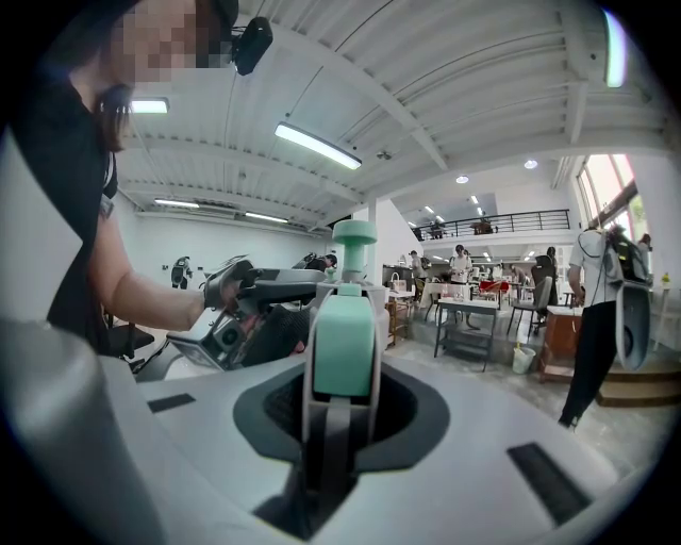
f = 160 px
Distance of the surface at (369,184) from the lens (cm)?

That's 305.9 centimetres.

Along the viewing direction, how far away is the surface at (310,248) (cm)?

Maybe 569.6 centimetres.

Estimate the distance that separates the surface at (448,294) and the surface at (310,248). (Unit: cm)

About 474.1 centimetres.

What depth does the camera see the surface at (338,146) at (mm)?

It's roughly 2026 millimetres from the lens.

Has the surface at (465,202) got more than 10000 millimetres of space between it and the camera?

no

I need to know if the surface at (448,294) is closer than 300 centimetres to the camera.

yes

